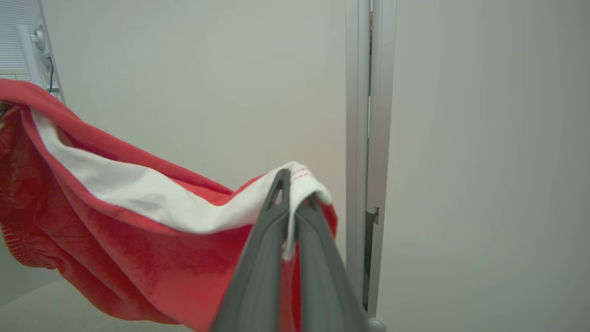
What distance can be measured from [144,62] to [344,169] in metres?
0.534

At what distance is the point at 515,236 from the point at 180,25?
2.353ft

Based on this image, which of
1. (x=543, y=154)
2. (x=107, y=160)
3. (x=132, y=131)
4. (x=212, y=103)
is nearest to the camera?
(x=107, y=160)

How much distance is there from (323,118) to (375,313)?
0.417m

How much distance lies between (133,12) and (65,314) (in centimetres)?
65.0

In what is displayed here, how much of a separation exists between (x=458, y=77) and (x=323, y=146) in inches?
8.72

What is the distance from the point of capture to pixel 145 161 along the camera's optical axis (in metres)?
0.150

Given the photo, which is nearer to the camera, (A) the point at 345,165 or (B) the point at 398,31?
(B) the point at 398,31

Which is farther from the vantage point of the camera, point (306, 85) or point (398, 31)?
point (306, 85)

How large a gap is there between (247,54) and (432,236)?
46.3 centimetres

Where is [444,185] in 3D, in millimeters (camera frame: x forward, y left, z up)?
(349, -236, -35)

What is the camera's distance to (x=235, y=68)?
442mm

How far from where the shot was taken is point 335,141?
0.399 meters

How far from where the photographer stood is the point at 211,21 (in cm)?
43.9

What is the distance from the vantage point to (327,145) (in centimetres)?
40.7

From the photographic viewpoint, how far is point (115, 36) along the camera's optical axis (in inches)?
21.81

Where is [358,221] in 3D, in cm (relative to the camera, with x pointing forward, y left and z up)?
(42.4, -12.2, -10.9)

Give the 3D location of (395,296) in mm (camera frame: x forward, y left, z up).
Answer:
(433, -200, -260)

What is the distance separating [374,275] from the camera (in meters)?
0.440

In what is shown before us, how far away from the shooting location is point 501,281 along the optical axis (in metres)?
0.350

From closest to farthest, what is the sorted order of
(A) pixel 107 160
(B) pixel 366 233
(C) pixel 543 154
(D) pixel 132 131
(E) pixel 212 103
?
(A) pixel 107 160
(C) pixel 543 154
(B) pixel 366 233
(E) pixel 212 103
(D) pixel 132 131

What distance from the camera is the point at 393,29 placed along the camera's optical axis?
0.324 meters
